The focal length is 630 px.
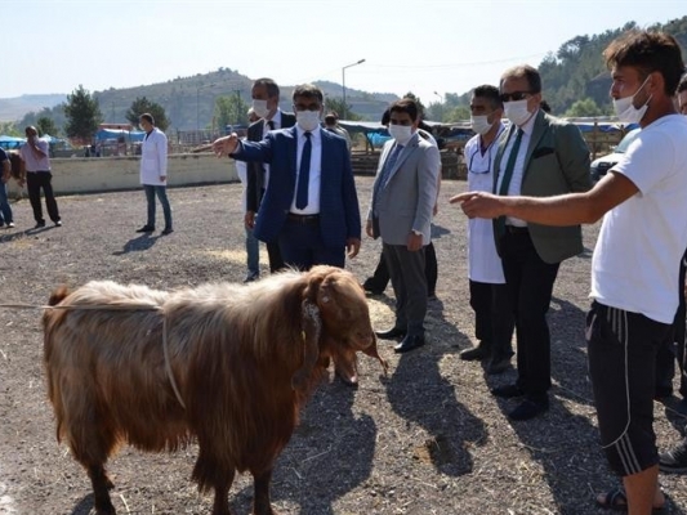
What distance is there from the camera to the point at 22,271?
998 cm

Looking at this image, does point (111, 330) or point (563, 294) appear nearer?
point (111, 330)

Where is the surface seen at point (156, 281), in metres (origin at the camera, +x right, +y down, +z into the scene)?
(-2.60, 0.33, 8.99)

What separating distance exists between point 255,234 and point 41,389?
2197 millimetres

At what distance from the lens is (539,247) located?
421 centimetres

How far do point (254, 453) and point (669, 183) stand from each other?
7.51 feet

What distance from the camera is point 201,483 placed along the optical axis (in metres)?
3.26

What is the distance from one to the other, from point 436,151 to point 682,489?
343 centimetres

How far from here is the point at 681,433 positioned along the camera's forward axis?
4.30 meters

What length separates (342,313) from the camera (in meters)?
2.86

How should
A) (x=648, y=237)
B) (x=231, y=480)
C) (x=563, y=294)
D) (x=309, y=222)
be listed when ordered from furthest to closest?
(x=563, y=294)
(x=309, y=222)
(x=231, y=480)
(x=648, y=237)

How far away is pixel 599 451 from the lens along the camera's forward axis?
407cm

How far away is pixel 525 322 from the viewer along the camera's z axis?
4.42m

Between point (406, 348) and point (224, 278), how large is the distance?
12.8 ft

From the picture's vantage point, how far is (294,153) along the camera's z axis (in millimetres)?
5091

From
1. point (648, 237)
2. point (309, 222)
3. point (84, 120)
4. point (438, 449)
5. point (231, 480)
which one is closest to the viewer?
point (648, 237)

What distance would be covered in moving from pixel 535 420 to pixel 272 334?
2.45 metres

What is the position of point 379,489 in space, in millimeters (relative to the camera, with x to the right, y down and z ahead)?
(216, 1386, 3773)

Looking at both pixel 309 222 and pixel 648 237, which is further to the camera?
pixel 309 222

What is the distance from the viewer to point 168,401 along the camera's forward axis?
129 inches

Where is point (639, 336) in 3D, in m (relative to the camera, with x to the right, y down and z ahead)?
(1.31, 0.35, 2.74)

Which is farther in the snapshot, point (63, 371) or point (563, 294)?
point (563, 294)

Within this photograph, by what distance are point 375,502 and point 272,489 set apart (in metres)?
0.62
